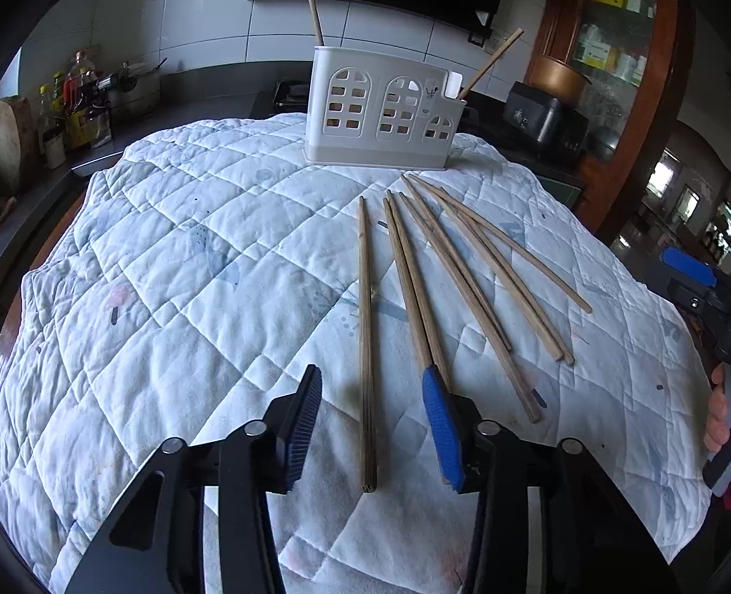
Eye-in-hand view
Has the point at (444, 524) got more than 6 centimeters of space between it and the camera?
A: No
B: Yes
B: Yes
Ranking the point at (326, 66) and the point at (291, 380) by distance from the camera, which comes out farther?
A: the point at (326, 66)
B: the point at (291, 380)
A: the point at (326, 66)
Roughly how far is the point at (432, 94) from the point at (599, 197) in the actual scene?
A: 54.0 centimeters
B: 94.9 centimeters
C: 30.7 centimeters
B: 94.9 centimeters
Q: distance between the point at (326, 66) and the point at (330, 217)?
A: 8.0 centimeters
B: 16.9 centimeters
B: 16.9 centimeters
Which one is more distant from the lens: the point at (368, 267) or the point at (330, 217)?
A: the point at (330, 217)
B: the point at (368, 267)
A: the point at (330, 217)
